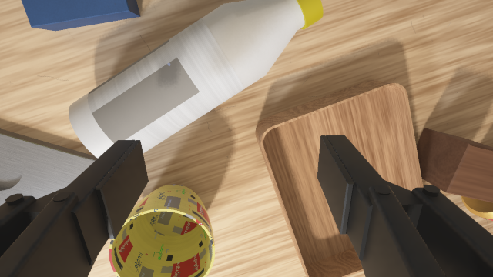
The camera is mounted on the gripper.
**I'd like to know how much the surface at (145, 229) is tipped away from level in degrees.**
75

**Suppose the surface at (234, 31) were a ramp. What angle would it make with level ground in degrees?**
18

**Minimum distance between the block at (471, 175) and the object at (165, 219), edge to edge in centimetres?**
18

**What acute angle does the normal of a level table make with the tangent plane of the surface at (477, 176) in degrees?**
90

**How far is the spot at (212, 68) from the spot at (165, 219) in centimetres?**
15

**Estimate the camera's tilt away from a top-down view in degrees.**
17

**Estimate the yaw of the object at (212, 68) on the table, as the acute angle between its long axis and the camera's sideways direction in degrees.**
32

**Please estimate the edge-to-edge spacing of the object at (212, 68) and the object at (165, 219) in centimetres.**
3

